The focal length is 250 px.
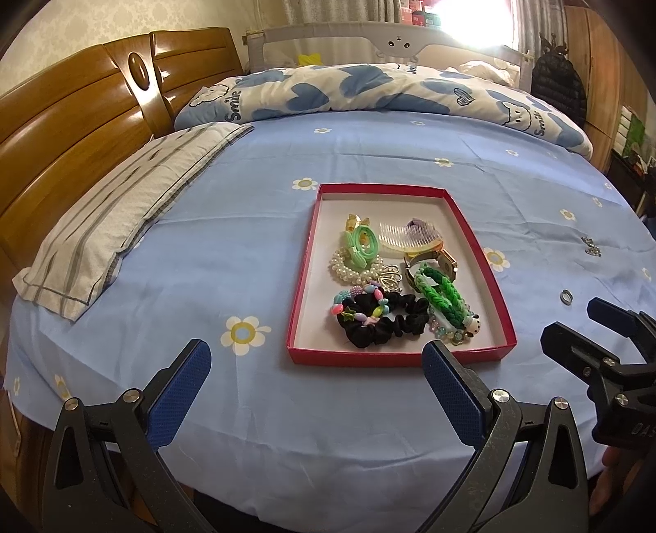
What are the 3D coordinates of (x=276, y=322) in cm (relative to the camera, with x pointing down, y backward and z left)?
(5.2, -24.7, 3.9)

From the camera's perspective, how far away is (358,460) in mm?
150

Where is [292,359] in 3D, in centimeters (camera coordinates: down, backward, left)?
(7.7, -20.8, 2.1)

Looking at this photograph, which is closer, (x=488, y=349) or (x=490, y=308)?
(x=488, y=349)

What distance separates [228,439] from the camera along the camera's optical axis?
6.56 inches

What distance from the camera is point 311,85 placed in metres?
0.731

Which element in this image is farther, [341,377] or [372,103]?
[372,103]

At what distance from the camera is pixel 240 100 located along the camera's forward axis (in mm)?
733

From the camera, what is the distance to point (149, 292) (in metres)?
0.288

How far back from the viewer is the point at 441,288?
0.236 meters

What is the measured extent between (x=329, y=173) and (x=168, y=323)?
38.3cm

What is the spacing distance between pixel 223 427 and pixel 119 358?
15.9 centimetres

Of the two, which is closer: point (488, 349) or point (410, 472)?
point (410, 472)

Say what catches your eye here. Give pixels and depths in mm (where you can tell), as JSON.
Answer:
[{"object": "green braided band", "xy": [441, 297]}, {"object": "clear hair comb", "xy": [406, 240]}, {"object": "pale green hair tie", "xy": [361, 244]}, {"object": "pearl bracelet", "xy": [347, 271]}, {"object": "wooden headboard", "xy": [70, 127]}, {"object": "heart-print duvet", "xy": [369, 92], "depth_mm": 733}]

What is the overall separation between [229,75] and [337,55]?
0.686 meters

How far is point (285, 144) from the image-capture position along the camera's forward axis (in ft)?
1.950

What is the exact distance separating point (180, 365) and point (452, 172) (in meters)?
0.557

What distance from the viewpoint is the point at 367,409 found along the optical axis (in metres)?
0.180
